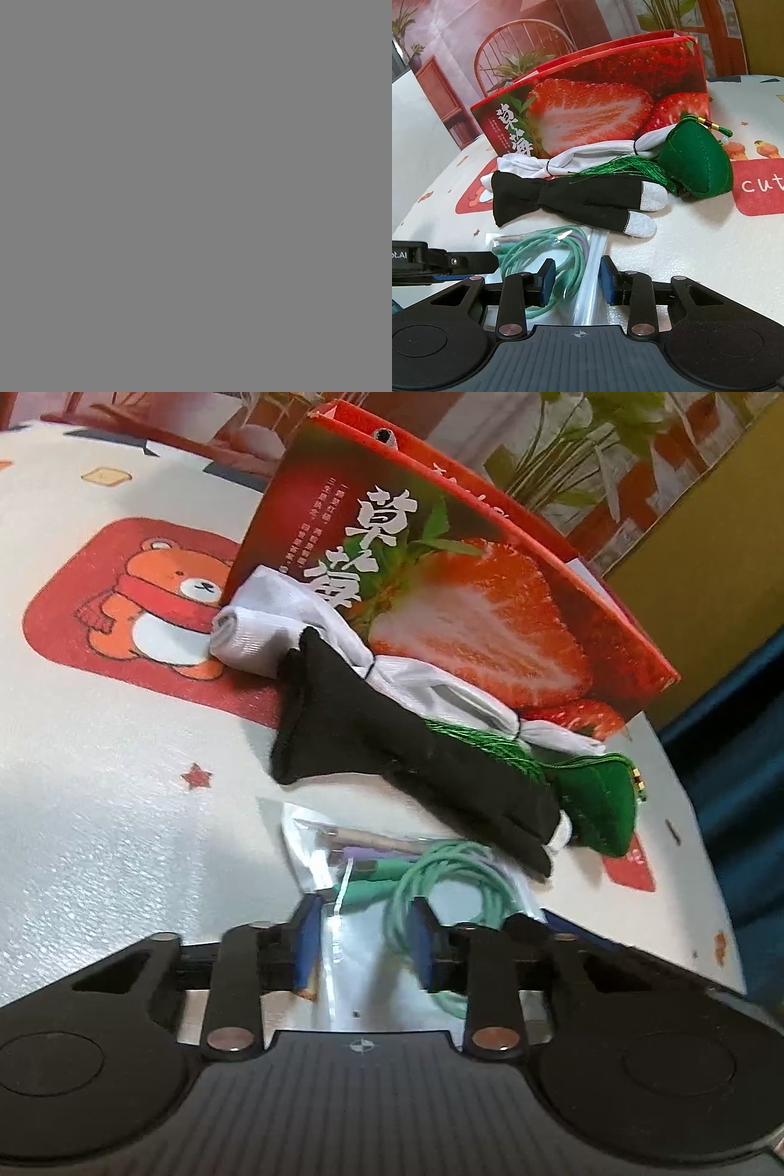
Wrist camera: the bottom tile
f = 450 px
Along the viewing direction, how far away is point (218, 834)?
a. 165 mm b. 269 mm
a.

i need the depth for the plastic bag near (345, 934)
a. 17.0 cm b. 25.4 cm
a.

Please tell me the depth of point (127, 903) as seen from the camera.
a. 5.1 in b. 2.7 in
a.

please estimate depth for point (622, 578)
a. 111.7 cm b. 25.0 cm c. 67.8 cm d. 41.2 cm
c.

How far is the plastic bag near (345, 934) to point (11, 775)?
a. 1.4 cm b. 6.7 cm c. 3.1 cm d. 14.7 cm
d.

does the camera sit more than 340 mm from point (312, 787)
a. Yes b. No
b.

